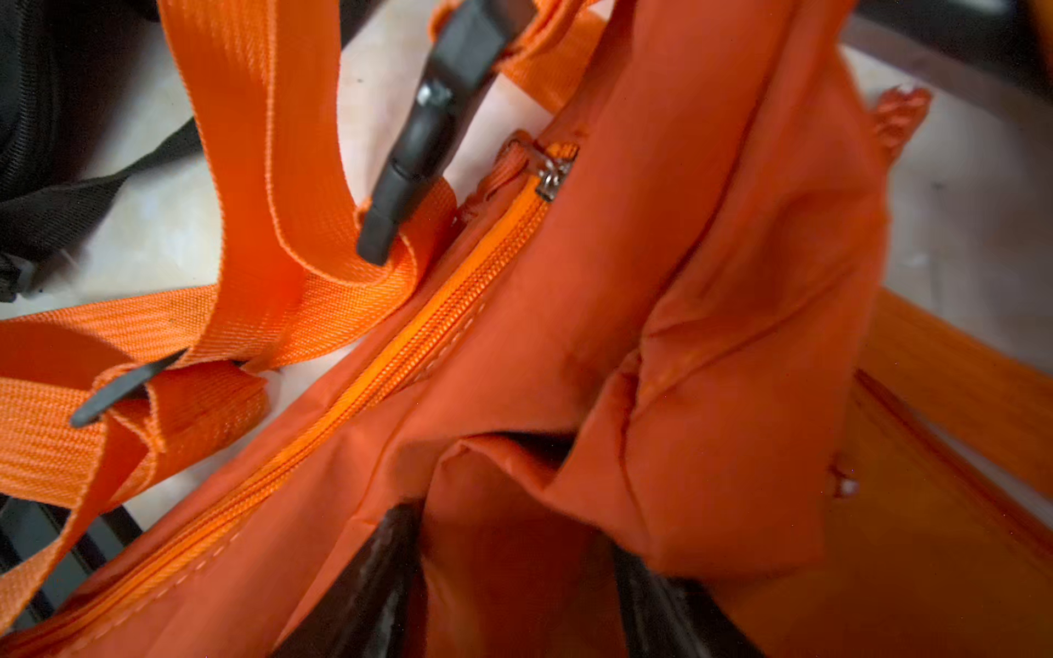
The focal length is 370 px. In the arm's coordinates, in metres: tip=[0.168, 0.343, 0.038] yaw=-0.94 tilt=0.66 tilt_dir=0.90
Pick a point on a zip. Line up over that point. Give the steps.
Zip: pixel (398, 353)
Going straight down, the gripper lands at: (531, 498)
Offset right in the image ≈ -0.041 m
Offset up in the image ≈ 0.042 m
Image right, in the arm's axes = (cos(yaw), sin(yaw)) = (cos(-0.94), sin(-0.94)) = (0.590, -0.808)
Image up, in the arm's axes = (-sin(yaw), cos(yaw)) = (0.808, 0.590)
Move = offset right * image right + offset up * image up = -0.041 * (0.590, -0.808) + 0.042 * (0.808, 0.590) = (0.010, 0.058) m
Goal = tip + move = (0.168, 0.343) + (0.010, 0.058) = (0.178, 0.401) m
Length of the move = sqrt(0.010^2 + 0.058^2) = 0.059 m
Lined up before moving (within 0.02 m)? 0.059 >= 0.02, so no
